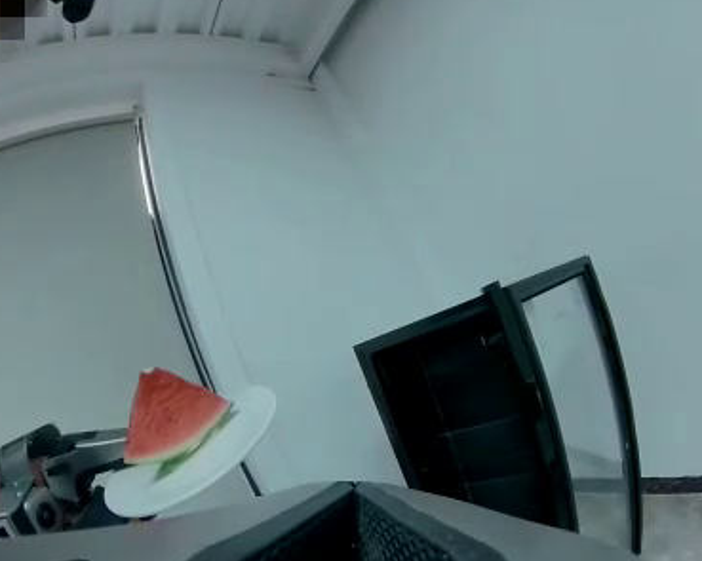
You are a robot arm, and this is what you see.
> At which pixel can you see a fridge, and how far away, in inches?
(476, 407), 31 inches
> Find the plate and give the pixel.
(221, 438)
> Locate the wedge with one point.
(172, 411)
> Report the depth value at pixel (238, 181). In inches, please. Just the number.
47
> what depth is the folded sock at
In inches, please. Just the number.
can't see any folded sock
